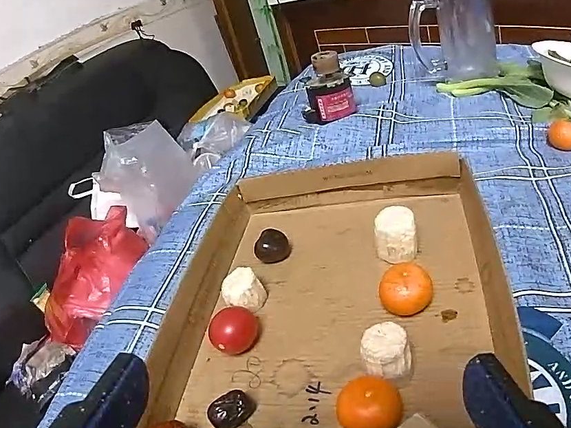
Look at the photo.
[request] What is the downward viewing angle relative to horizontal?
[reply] 34°.
